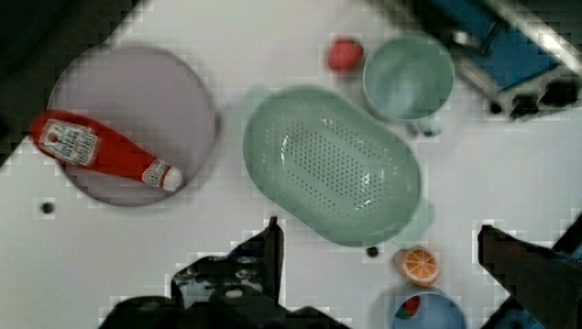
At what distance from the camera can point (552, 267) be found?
0.126 m

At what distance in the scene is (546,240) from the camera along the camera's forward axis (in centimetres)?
63.6

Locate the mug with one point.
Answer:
[408,76]

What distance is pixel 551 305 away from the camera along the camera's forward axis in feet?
0.413

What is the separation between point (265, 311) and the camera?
3.74 inches

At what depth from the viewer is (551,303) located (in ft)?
0.413

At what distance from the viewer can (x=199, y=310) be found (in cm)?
10.3

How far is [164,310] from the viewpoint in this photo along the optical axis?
0.311ft

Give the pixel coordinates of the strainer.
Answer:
(332, 161)
